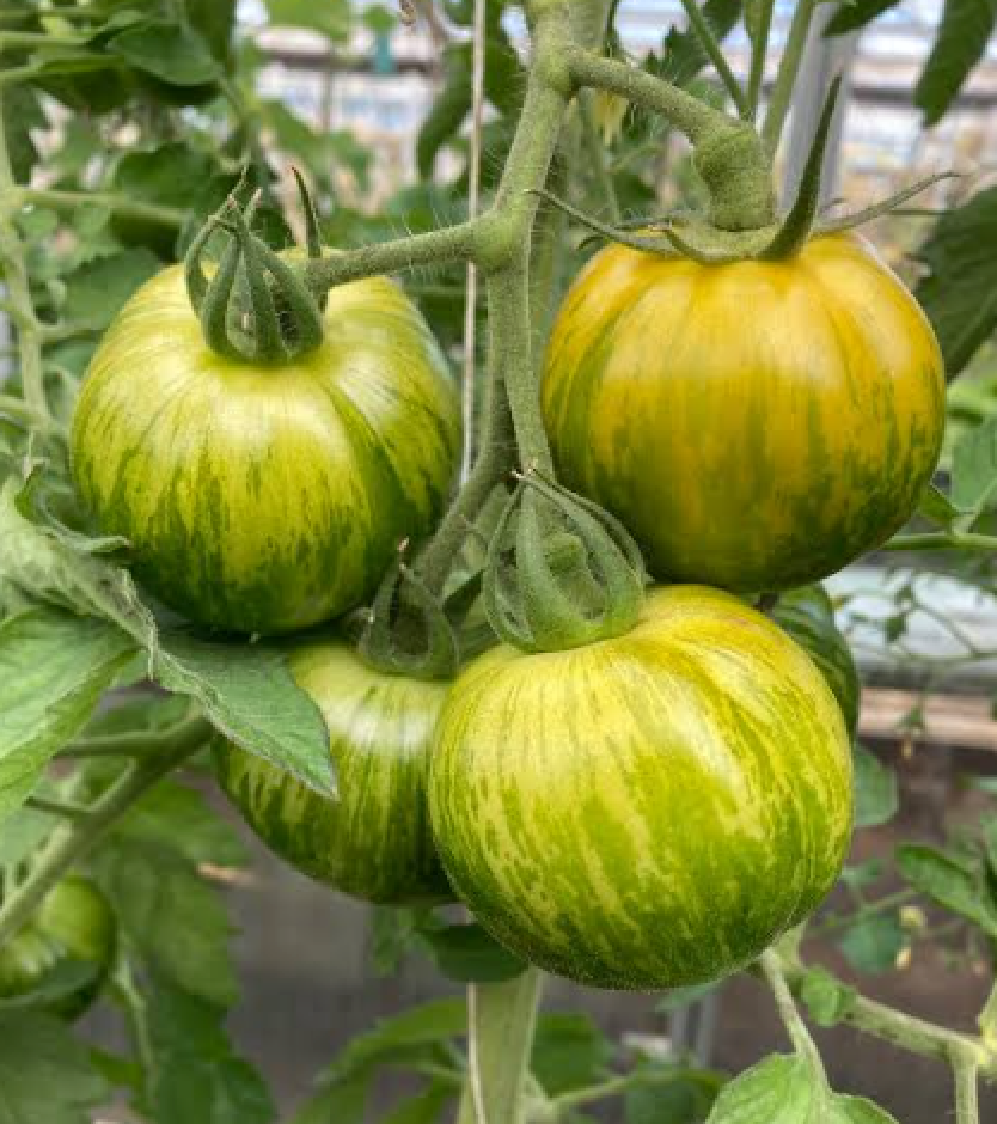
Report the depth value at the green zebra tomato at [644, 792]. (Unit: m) about 0.318 m
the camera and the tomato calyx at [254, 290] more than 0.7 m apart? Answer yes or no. no
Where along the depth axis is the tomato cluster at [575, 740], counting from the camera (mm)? about 320 mm
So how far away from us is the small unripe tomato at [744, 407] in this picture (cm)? about 33.4 cm
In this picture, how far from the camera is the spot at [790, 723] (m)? about 0.326 m
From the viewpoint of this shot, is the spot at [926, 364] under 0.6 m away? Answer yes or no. yes
